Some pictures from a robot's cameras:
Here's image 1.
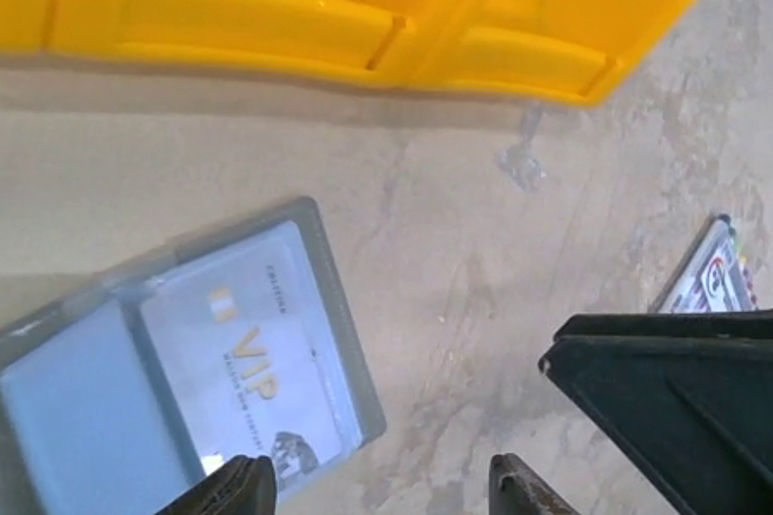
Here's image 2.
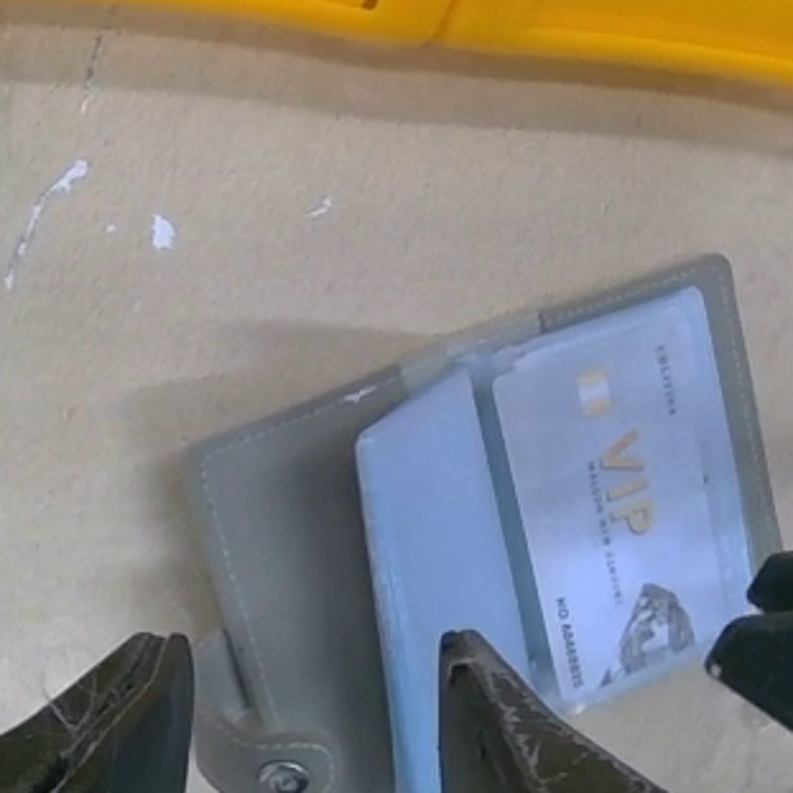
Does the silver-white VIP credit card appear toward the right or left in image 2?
right
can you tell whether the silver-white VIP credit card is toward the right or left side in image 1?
left
